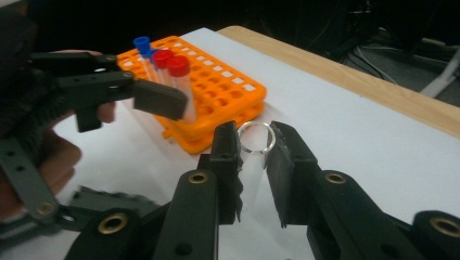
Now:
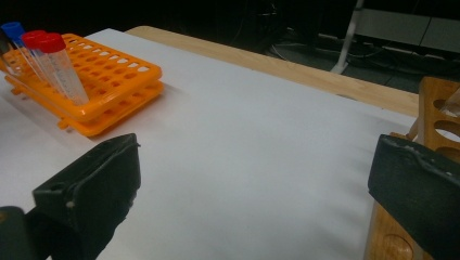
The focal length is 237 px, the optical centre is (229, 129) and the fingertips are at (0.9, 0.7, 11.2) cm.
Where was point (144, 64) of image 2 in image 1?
[250, 82]
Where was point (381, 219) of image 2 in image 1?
out of view
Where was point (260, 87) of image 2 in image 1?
[372, 121]
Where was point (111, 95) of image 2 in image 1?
[219, 116]
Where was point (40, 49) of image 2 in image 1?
[168, 71]
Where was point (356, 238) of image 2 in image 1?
out of view
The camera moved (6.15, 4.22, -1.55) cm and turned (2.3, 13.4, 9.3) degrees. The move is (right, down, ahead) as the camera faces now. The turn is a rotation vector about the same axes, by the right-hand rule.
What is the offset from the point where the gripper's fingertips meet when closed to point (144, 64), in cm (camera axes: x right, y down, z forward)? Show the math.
Same point in image 1: (250, 82)
Lens distortion: small
Without the rotation = (250, 82) rotated by (-2.3, -13.4, -9.3) degrees = (187, 93)
Shift in x = 187 - 144 = 43 px
Pixels from centre = 187 - 229 = -42 px
Depth = (focal length * move right - pixels from centre * move ahead) / shift = (237 * 6.15 - (-42) * (-1.55)) / 43 = (1457.55 - 65.1) / 43 = 1392.45 / 43 = 32.4 cm
Right of the camera = (x - centre x) * depth / focal length = (144 - 229) * 32.4 / 237 = -11.6 cm
Down from the camera = (y - centre y) * depth / focal length = (64 - 129) * 32.4 / 237 = -8.9 cm
Offset = (right, down, depth) - fingertips = (-11.6, -8.9, 32.4) - (0.9, 0.7, 11.2) = (-12.5, -9.6, 21.2) cm
Between the fingers? no
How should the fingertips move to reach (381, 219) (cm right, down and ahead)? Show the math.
Same point in image 1: out of view, so can't triangulate
Depth ≈ 18.7 cm
Right of the camera = (x - centre x) * depth / focal length = (381 - 229) * 18.7 / 237 = 12.0 cm
Down from the camera = (y - centre y) * depth / focal length = (219 - 129) * 18.7 / 237 = 7.1 cm
Offset = (right, down, depth) - fingertips = (12.0, 7.1, 18.7) - (0.9, 0.7, 11.2) = (11.1, 6.4, 7.5) cm
Between the fingers? no
